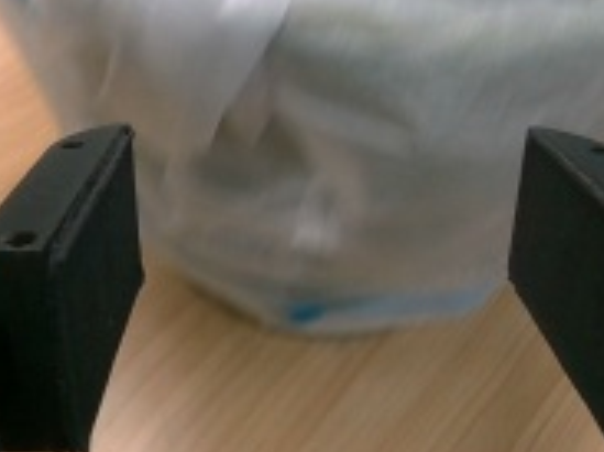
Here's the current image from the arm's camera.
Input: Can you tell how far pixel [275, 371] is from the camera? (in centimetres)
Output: The depth is 30.1 centimetres.
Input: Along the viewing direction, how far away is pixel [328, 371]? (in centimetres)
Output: The depth is 30.3 centimetres.
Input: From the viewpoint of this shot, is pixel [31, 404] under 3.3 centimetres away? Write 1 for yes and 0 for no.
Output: 0
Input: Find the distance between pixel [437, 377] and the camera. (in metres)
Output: It's about 0.306 metres away.
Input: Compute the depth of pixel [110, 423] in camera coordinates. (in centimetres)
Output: 28.5 centimetres from the camera.
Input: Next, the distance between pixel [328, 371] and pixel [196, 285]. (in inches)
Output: I get 2.7 inches.
